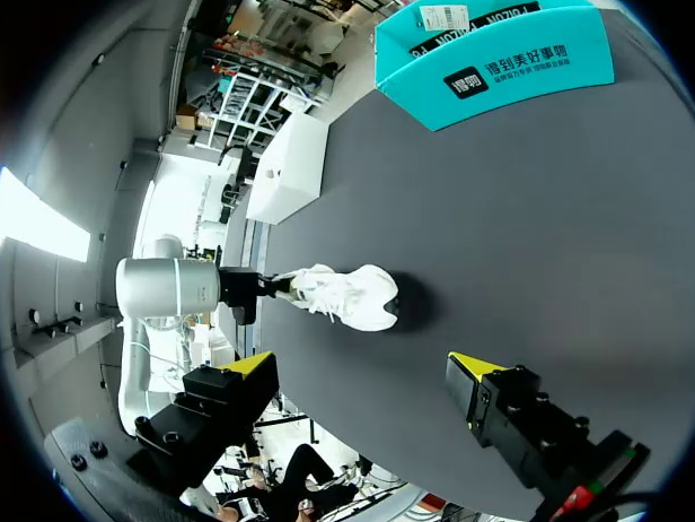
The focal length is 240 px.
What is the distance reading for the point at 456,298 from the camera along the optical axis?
0.323m

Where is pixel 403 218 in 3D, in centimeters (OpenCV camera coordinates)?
(10.4, -8.0, 43.3)

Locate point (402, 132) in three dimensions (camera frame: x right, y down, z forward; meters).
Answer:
(0.118, -0.288, 0.464)

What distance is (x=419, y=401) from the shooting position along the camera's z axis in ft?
1.106

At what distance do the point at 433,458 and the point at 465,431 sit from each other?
0.091 m

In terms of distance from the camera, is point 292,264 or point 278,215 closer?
point 292,264

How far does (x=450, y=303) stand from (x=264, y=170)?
942 millimetres

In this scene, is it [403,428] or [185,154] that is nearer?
[403,428]

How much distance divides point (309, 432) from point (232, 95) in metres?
4.622

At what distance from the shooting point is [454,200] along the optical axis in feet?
1.140

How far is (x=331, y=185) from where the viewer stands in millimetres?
671

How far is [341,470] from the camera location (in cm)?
143.8

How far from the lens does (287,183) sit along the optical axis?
0.642 metres

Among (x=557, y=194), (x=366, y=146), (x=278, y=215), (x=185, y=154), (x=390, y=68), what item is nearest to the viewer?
(x=557, y=194)

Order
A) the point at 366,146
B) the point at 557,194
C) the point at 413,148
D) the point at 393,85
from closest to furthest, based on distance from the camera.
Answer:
1. the point at 557,194
2. the point at 393,85
3. the point at 413,148
4. the point at 366,146

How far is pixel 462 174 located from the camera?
339 millimetres

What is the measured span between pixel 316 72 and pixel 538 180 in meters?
3.833

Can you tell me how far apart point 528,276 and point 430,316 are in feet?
0.553

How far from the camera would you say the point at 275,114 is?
3.772 meters

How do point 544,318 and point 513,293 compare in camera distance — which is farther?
point 513,293

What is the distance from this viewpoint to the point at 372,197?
51.4 centimetres

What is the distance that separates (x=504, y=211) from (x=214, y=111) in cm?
447.1

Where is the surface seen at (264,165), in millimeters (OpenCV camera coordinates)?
(-372, -424, 949)
